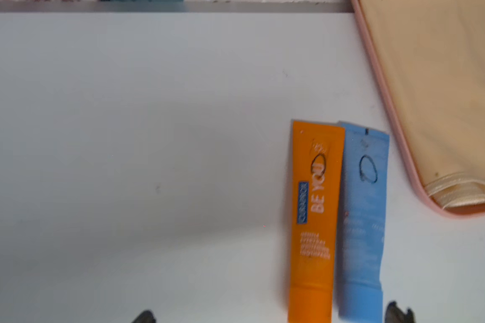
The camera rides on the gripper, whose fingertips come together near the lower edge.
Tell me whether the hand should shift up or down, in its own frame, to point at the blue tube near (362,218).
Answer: In the end effector's frame, the vertical direction toward the blue tube near (362,218) is down.
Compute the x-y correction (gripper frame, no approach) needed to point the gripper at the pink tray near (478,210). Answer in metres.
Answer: The in-plane displacement from the gripper axis to the pink tray near (478,210) amounts to 0.177 metres right and 0.054 metres down.
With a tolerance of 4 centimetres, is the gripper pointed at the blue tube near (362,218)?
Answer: nope
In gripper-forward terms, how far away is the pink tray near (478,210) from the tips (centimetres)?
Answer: Around 13.2 centimetres to go.
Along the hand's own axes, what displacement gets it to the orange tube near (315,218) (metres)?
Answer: Go 0.034 metres right, 0.037 metres down and 0.100 metres forward.
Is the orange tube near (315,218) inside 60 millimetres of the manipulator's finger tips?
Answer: nope
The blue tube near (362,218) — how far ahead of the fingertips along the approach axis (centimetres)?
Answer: 10.6 centimetres in the pointing direction.
